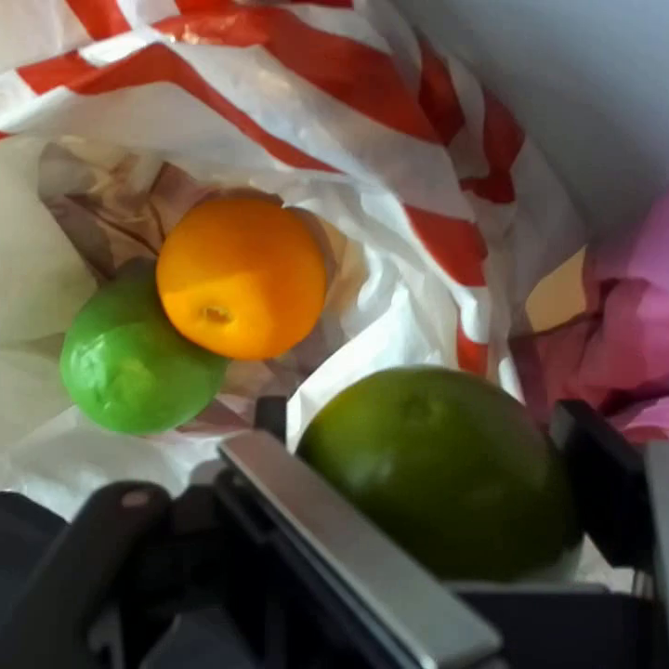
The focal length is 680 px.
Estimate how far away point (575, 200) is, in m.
0.266
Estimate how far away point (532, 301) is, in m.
0.300
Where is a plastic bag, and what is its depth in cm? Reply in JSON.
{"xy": [36, 163], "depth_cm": 26.8}
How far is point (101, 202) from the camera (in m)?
0.315
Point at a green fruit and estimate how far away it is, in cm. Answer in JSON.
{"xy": [428, 447], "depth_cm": 12.8}
